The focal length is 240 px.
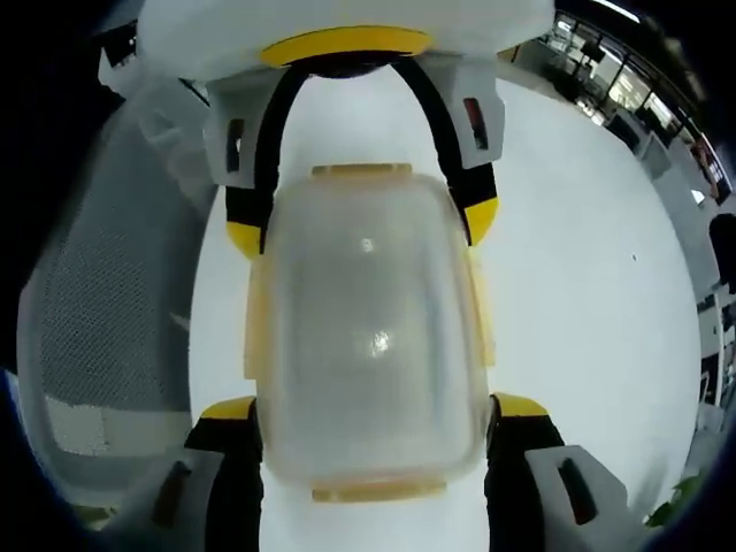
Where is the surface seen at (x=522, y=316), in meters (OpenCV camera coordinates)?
(0.135, 0.030, 0.188)

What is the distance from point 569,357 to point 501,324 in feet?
0.308

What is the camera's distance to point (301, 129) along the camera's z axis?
0.855 ft

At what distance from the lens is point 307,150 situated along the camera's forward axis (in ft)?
0.808

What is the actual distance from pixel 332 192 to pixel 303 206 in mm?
22

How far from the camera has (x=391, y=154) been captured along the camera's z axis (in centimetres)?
24.4

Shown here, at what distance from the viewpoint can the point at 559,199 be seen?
0.239 m

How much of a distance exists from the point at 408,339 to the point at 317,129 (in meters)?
0.276

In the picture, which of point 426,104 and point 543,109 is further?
point 543,109

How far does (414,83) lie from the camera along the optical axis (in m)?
0.063

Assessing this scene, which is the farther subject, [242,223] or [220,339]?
[220,339]

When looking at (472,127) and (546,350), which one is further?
(546,350)

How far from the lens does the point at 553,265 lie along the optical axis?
20.6 cm

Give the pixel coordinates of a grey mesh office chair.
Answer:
[104,311]

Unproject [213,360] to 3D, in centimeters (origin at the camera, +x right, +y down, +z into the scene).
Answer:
(-13.8, 6.7, 17.1)

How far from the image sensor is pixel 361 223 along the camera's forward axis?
15.0cm

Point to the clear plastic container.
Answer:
(366, 334)

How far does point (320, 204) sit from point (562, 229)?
274 mm

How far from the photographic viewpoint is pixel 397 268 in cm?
14.4
